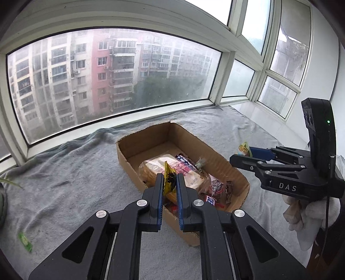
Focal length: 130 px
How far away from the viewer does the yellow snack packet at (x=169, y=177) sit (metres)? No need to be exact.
0.12 m

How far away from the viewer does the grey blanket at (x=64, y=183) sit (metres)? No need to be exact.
0.21 m

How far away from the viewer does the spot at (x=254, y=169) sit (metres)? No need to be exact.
0.13 m

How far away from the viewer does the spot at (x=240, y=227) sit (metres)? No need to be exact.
0.05 m

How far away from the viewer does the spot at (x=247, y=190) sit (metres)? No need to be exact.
0.22 m

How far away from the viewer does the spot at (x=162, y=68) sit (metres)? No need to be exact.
0.40 m

